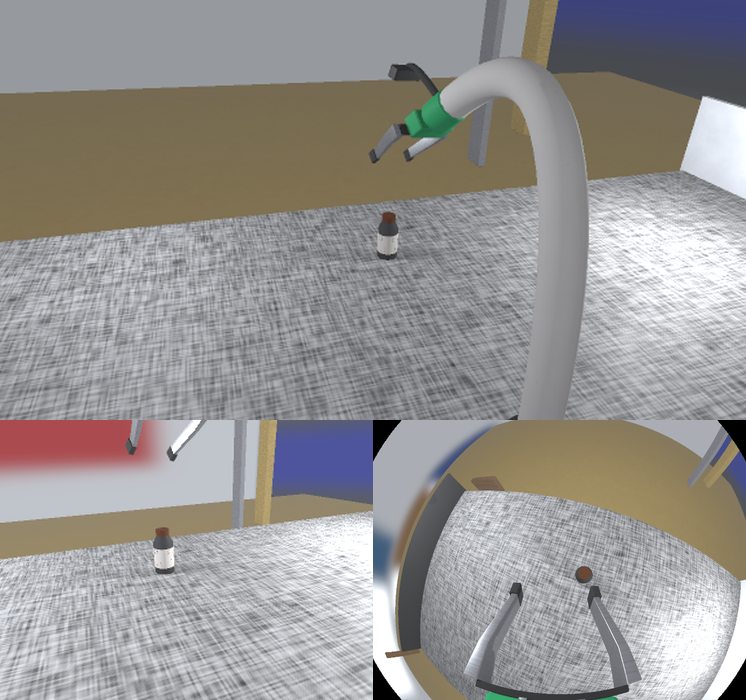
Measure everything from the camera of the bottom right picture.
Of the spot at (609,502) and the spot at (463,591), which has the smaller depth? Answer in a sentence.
Pretty sure it's the spot at (463,591).
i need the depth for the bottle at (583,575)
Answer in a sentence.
The depth is 30.1 centimetres.
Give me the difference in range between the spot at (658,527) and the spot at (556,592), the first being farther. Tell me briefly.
Approximately 65.0 centimetres.
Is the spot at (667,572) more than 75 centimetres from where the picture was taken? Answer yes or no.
No
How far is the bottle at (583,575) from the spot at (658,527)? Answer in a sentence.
The distance is about 127.7 centimetres.
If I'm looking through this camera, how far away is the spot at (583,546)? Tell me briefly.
About 42.4 centimetres from the camera.
